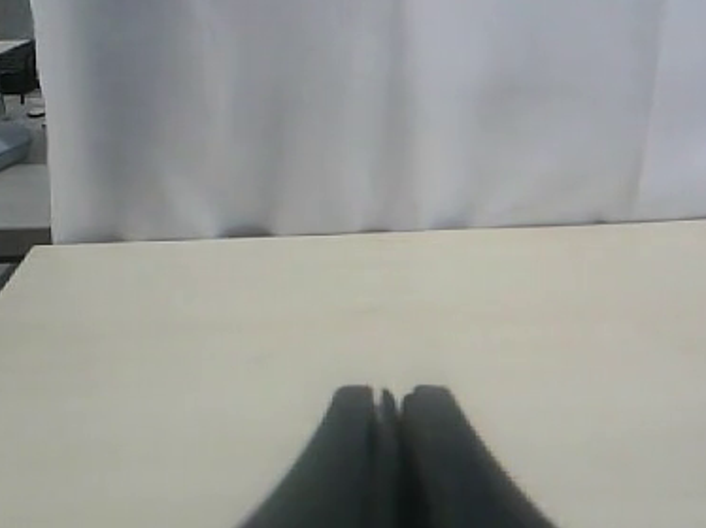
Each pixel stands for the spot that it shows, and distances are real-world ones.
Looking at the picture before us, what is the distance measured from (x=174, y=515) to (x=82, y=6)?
36.6cm

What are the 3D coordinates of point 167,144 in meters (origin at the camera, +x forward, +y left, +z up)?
(0.686, 0.135, 0.087)

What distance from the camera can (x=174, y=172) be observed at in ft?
2.29

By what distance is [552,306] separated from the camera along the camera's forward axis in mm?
599

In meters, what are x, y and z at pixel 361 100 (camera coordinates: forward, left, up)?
(0.666, -0.006, 0.117)

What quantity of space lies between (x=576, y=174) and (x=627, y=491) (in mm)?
314

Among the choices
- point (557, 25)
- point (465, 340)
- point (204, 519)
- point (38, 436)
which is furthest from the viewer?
point (557, 25)

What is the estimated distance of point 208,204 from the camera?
70.9cm

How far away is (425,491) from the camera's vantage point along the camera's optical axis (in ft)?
0.29

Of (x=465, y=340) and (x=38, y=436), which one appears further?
(x=465, y=340)

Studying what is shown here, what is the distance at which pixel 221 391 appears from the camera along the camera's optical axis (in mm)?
533

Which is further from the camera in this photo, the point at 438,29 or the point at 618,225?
the point at 618,225

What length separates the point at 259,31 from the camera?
64.4 centimetres

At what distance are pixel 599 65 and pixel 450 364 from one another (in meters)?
0.26

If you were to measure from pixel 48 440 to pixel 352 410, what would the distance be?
1.415 feet

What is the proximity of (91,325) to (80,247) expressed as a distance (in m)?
0.13

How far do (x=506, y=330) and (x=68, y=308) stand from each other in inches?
11.51

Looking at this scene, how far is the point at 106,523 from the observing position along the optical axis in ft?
1.44

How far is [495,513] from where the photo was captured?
0.09m

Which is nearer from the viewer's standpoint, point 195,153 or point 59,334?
point 59,334

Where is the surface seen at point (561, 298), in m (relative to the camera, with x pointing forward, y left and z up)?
(0.609, -0.138, -0.023)

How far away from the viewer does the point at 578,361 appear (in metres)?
0.54

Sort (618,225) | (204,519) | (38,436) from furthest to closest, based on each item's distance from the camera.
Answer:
1. (618,225)
2. (38,436)
3. (204,519)
